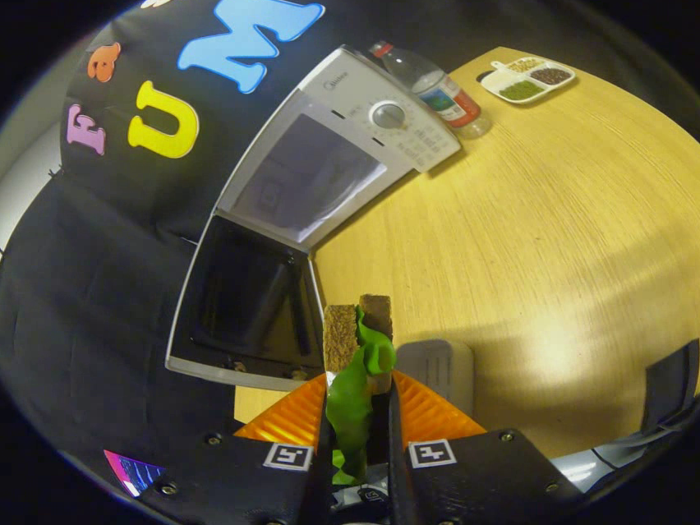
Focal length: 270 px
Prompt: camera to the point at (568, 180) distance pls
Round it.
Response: About 20 cm

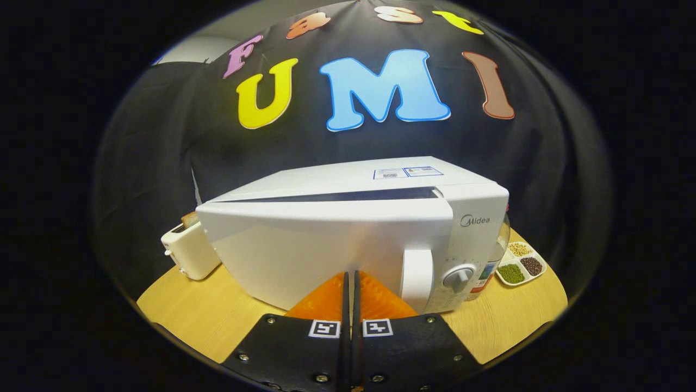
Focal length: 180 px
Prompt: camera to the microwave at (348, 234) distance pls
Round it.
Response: About 12 cm

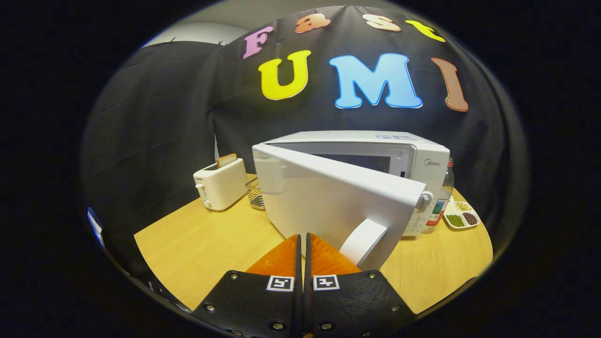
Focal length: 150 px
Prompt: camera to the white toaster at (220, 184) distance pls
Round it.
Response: About 47 cm

